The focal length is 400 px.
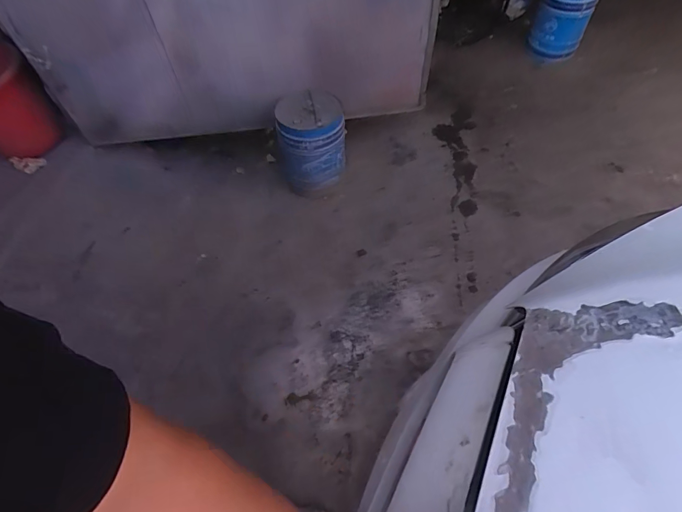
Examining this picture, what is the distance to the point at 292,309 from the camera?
1.439 metres

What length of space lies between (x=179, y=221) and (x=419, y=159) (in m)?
1.070

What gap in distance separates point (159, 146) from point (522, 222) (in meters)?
1.600

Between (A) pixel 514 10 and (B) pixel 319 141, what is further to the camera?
(A) pixel 514 10

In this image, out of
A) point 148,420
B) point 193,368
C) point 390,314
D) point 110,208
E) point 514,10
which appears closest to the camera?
point 148,420

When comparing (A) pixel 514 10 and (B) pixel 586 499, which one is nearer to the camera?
(B) pixel 586 499

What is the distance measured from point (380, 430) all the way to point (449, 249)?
0.730 metres

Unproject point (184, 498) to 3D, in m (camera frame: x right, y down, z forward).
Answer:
(-0.111, 0.172, 0.284)

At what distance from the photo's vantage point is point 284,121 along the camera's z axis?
4.799 ft

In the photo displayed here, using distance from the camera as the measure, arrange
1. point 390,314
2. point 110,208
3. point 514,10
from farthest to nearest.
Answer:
point 514,10 > point 110,208 > point 390,314

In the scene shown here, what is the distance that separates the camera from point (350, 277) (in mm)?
1491

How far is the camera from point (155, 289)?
4.658ft

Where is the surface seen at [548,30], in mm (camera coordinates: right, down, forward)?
(1087, -1180, 2089)

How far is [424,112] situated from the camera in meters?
1.892

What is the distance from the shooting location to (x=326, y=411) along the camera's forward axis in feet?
4.075

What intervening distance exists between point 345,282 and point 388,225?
32.0cm

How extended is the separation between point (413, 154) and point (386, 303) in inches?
29.58

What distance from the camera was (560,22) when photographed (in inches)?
80.78

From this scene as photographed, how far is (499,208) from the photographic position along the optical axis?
167.5 centimetres

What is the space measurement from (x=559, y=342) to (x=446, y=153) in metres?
1.523

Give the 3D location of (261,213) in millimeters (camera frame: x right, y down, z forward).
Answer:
(-333, -178, 1670)

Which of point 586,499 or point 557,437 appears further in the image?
point 557,437

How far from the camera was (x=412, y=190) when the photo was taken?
1730 mm
